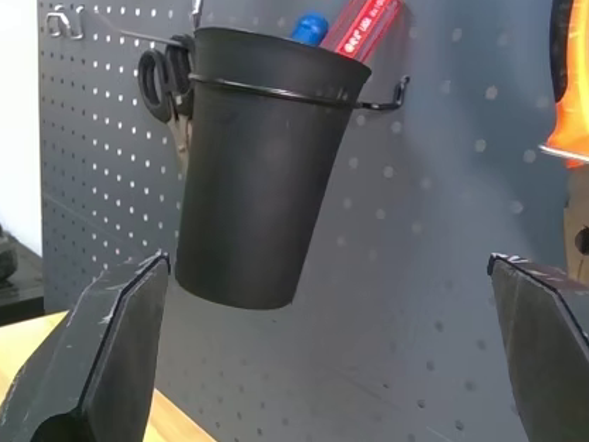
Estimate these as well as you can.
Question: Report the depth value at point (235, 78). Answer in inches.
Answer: 9.3 in.

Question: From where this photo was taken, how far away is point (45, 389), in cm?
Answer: I'd say 7.9 cm.

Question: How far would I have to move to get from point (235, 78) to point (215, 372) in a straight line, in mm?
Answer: It's about 284 mm.

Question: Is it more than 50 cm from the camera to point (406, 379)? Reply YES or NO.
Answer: NO.

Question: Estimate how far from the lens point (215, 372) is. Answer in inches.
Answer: 17.7 in from the camera.

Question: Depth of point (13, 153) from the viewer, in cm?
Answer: I'd say 102.9 cm.

